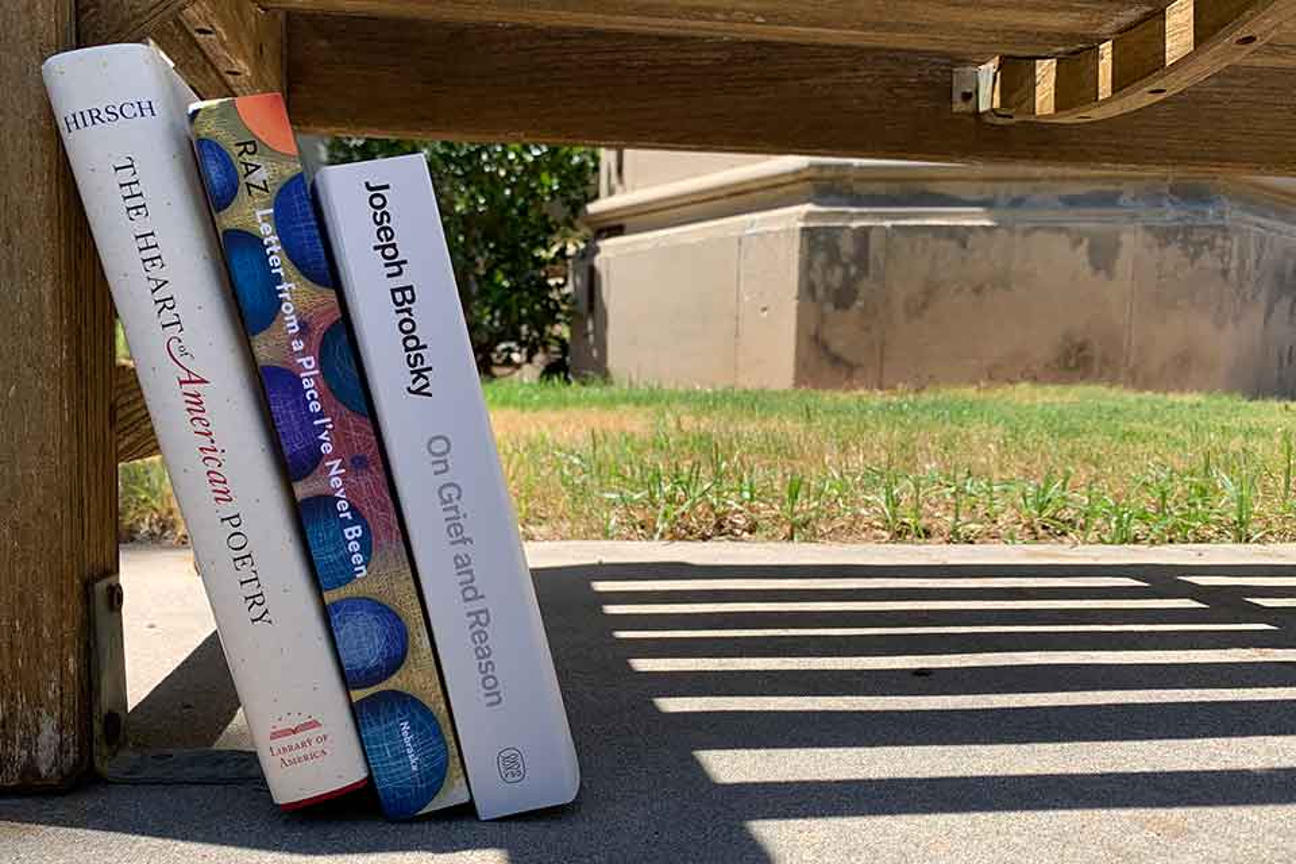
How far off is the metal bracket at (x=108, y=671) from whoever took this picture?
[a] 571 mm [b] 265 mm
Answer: a
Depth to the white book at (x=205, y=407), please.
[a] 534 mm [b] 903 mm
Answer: a
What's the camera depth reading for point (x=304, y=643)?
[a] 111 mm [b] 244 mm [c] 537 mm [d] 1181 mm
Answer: c
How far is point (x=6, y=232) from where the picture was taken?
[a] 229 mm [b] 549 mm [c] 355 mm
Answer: b
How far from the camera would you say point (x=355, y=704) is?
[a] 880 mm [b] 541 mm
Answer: b
